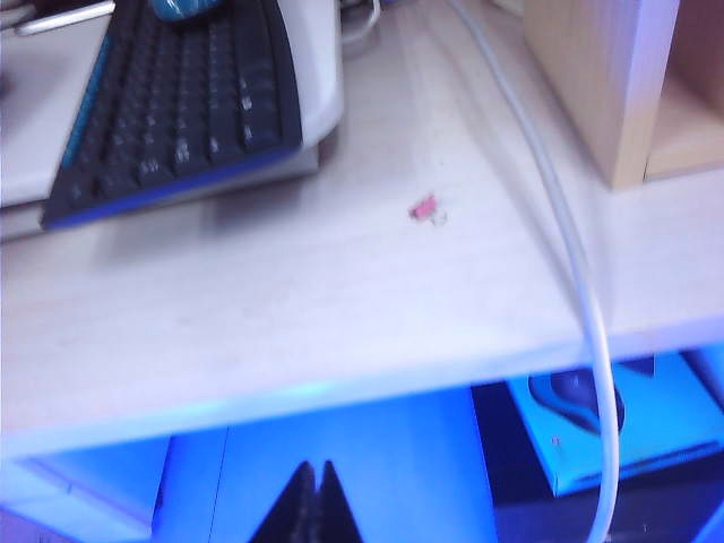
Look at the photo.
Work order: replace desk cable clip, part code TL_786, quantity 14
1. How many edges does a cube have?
12 edges
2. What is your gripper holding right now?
Nothing
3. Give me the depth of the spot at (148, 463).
972 millimetres.
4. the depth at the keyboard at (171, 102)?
309 millimetres.
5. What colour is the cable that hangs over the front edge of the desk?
The cable is white.
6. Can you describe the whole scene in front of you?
I see a pale wooden desk with a dark keyboard at the upper left, a small pinkish-red scrap near the middle and a white cable running over the front edge. A light wooden box-like unit stands at the upper right. Below the desktop, the area looks strongly blue, with a flat box showing a picture of a computer mouse on the right.
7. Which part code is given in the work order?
TL_786
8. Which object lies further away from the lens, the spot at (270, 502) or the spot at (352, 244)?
The spot at (270, 502).
